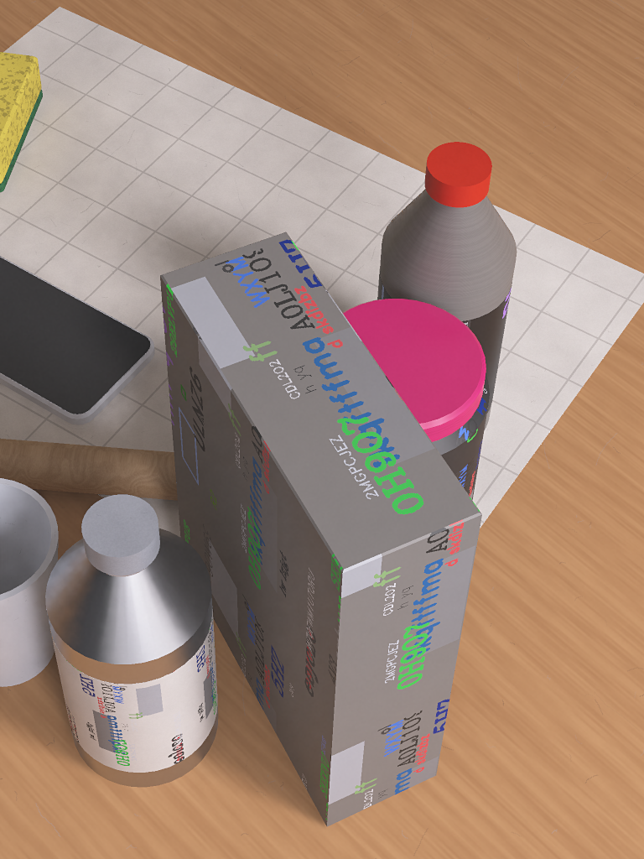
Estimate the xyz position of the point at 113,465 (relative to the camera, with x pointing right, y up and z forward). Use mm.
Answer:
(-106, -18, 823)

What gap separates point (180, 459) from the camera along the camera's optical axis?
0.736m

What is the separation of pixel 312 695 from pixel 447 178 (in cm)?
24.2

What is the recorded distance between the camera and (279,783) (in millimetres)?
744

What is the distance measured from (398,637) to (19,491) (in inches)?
8.11

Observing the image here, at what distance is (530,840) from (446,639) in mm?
139

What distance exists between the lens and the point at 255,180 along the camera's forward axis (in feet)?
3.245

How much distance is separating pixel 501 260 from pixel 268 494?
212 millimetres

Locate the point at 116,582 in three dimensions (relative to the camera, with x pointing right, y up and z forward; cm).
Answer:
(-8.1, -6.1, 64.3)

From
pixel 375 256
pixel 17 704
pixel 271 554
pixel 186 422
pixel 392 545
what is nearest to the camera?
pixel 392 545

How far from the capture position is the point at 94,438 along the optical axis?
2.835 ft

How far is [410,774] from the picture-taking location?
732mm

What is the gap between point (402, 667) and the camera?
64.5 centimetres

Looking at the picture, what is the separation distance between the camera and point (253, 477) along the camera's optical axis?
0.631m

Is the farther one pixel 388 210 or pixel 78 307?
pixel 388 210

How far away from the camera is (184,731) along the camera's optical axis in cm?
71.5

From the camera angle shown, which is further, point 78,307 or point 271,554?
point 78,307

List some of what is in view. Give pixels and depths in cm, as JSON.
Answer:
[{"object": "bottle", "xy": [134, 645], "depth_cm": 65.1}]
